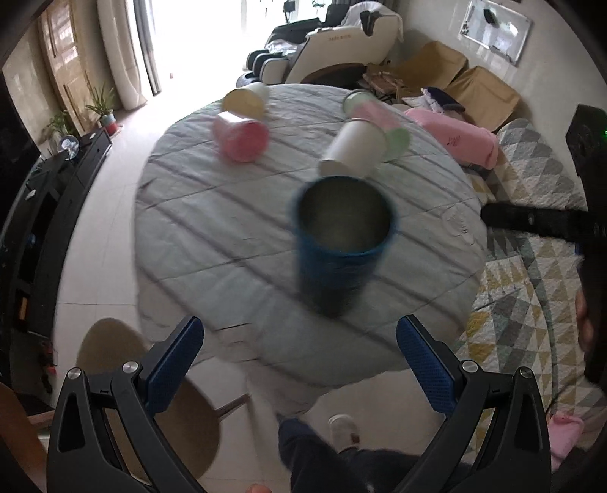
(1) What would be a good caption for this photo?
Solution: A gripper faces a covered round table with colourful cups in a bright living room.
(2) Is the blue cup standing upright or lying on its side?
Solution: The blue cup is standing upright.
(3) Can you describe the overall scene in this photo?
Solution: A round table with a grey cover stands in a living room, holding several cups in different colours. A sofa with a triangle-patterned cover is on the right, a dark cabinet with plants is on the left, and a massage-style armchair sits near a bright window. Black gripper fingers with blue pads reach in from the bottom.
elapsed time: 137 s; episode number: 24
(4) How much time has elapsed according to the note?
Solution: The elapsed time is 137 s.
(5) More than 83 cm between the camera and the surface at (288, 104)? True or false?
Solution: false
